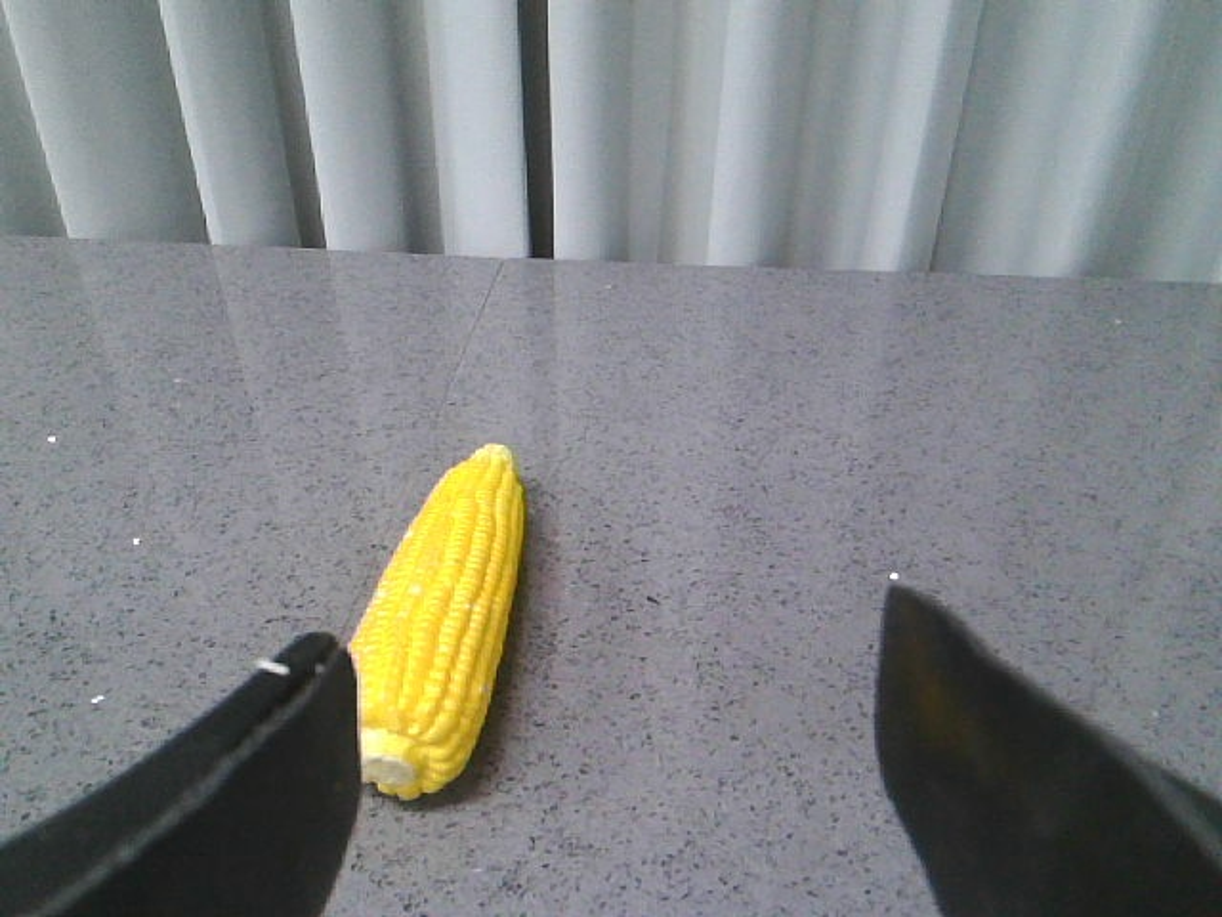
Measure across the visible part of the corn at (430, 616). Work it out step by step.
True span ≈ 4.8 cm
Opposite edges: (371, 601), (502, 635)
Span in the image = √((502 − 371)² + (635 − 601)²) = 135 px
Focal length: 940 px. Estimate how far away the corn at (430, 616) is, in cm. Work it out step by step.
Distance = focal length × true span / span in the image = 940 × 4.8 / 135 = 33.4 cm
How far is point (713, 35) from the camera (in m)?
0.617
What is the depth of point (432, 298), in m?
0.641
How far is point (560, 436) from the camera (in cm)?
50.1
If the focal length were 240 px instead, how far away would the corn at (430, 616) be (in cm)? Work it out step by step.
Distance = focal length × true span / span in the image = 240 × 4.8 / 135 = 8.5 cm
